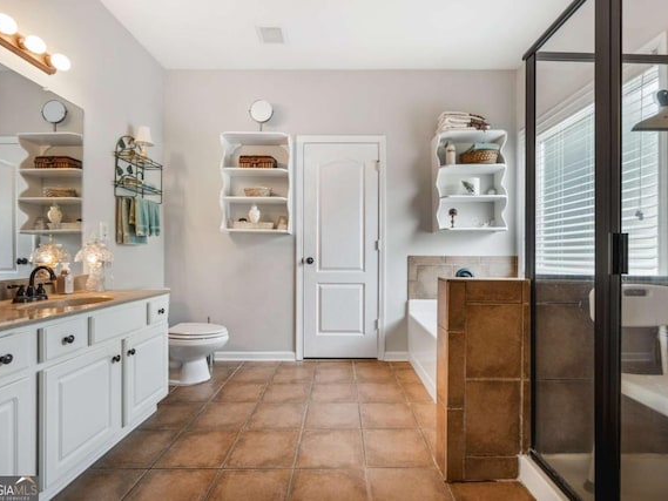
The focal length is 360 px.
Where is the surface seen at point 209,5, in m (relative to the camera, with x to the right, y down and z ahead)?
(-0.85, -1.68, 2.51)

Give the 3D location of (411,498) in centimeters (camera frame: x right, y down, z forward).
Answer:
(33, 104, 152)

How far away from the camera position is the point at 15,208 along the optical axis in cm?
182

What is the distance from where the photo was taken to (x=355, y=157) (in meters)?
3.36

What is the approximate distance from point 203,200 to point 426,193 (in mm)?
2077

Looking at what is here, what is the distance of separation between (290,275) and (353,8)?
2.17 m

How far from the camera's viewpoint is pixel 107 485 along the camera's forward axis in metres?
1.63

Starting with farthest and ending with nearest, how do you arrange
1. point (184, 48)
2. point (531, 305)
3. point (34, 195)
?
1. point (184, 48)
2. point (34, 195)
3. point (531, 305)

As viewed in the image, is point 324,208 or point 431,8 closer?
point 431,8

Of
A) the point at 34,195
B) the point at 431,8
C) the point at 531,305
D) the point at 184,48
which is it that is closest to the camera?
the point at 531,305

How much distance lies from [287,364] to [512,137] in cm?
293

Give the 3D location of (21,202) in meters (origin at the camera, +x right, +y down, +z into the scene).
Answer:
(-1.57, -0.24, 1.85)

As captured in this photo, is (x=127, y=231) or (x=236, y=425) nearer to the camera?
(x=236, y=425)

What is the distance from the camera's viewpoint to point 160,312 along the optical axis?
7.52 feet

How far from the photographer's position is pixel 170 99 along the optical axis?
11.2 ft

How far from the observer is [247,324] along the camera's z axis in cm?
339

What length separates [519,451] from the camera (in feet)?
5.20

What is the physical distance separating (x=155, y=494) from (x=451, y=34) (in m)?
3.44

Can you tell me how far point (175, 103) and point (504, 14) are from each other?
2.83 metres

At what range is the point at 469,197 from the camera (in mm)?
3067

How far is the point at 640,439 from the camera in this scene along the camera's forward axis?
105cm

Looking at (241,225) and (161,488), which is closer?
(161,488)

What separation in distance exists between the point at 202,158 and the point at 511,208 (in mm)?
2900
